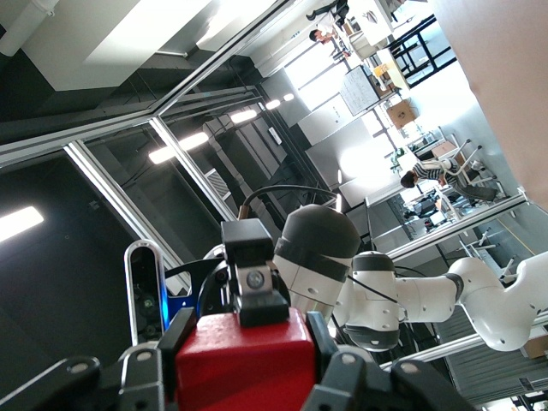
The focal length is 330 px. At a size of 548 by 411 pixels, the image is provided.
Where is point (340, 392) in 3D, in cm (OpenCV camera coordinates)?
(1.8, 5.1, 9.0)

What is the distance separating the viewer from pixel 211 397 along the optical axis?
118 mm

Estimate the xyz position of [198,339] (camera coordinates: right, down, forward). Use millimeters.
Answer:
(-30, 51, 128)

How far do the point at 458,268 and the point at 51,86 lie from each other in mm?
2739

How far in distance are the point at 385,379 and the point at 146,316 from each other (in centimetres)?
16.3

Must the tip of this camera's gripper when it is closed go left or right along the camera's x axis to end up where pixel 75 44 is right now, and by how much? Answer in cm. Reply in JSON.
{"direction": "left", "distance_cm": 133.7}

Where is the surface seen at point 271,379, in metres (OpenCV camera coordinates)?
(-0.002, 0.063, 0.119)

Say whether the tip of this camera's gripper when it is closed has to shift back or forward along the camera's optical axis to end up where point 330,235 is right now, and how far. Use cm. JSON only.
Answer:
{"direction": "forward", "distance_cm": 16.8}

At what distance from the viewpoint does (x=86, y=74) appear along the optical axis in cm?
238.6

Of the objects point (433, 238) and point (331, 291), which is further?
point (433, 238)

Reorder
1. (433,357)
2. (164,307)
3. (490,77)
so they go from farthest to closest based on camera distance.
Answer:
1. (433,357)
2. (490,77)
3. (164,307)

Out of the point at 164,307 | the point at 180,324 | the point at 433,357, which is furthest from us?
the point at 433,357

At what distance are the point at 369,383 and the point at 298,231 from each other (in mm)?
233

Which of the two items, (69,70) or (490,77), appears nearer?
(490,77)

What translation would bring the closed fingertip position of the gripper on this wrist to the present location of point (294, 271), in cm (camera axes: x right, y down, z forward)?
(2.9, 0.5, 16.9)

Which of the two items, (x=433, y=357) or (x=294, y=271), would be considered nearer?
(x=294, y=271)

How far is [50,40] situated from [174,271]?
273.3 centimetres

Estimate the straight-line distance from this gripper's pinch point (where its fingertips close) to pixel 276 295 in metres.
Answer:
0.03

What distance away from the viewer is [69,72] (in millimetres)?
2272

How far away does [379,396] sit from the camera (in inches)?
4.05

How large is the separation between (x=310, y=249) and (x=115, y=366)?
23.7 cm

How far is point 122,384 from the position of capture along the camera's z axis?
0.10 meters

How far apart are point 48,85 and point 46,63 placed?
0.14 meters

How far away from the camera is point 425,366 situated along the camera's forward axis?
10.6 centimetres

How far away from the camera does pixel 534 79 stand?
792mm

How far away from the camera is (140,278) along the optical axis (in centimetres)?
22.3

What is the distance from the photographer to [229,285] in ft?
0.49
